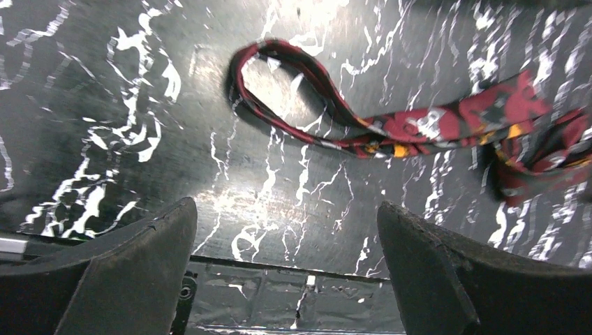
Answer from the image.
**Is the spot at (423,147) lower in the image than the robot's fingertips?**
no

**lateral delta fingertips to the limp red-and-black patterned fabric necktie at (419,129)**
right: 13.3 cm

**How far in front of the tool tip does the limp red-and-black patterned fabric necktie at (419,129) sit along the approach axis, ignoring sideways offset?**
14.6 cm

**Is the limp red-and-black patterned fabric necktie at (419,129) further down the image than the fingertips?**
no

